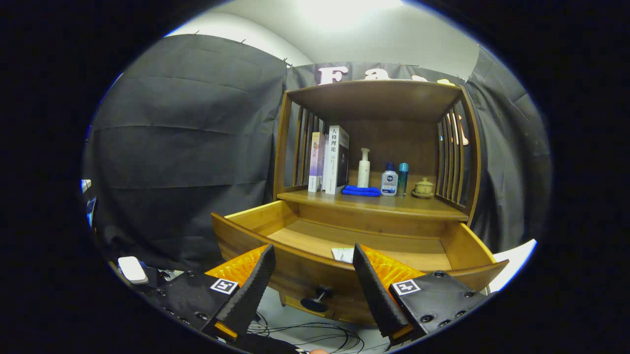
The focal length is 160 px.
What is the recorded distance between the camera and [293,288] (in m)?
0.203

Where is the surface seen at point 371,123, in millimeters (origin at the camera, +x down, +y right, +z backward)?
(-320, 247, -676)

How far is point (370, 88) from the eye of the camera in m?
0.388

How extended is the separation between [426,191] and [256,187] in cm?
90.7

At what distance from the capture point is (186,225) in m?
0.645

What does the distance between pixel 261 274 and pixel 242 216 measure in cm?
26.8

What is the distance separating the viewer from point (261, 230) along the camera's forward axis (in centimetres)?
39.1

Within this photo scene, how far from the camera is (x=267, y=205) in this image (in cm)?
41.1

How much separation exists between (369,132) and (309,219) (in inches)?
20.11

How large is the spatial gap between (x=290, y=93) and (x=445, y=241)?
0.695m

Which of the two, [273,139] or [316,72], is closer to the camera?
[273,139]

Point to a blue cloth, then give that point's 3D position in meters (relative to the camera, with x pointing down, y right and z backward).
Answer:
(362,191), at (0.030, 0.149, -0.544)

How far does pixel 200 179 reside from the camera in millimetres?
714

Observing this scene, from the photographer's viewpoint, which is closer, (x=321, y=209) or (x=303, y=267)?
(x=303, y=267)

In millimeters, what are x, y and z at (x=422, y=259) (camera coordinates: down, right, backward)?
(205, 242, -277)

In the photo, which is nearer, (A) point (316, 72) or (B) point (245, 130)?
(B) point (245, 130)

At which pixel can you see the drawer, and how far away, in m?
(295, 268), 0.188 m

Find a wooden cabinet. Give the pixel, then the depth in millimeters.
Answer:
[374,147], 678 millimeters

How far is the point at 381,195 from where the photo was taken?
56.3 centimetres

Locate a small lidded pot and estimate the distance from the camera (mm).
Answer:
[424,187], 508 mm

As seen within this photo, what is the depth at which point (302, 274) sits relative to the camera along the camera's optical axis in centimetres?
18.5
